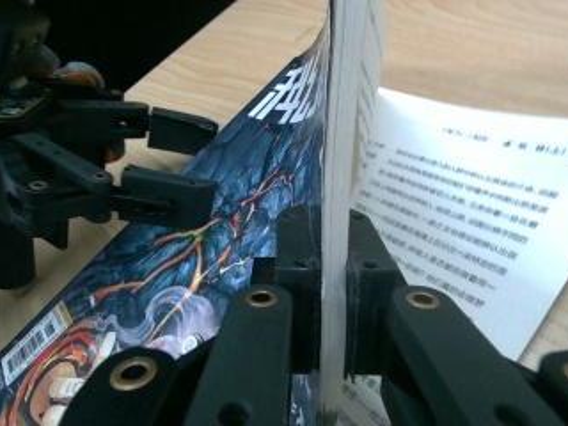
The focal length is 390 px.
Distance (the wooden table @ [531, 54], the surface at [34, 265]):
295mm
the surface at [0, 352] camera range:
200mm
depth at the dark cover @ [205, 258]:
177mm
